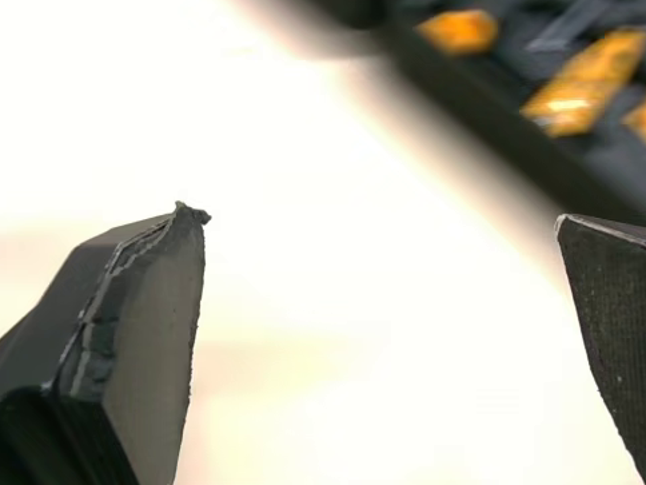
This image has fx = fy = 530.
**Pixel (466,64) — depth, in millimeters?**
216 mm

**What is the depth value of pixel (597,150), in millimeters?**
206 mm

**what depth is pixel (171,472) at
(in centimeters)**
7.3 cm

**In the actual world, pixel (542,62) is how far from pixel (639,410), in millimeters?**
195 mm

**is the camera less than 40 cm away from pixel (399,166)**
yes

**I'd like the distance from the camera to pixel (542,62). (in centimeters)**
22.8 cm

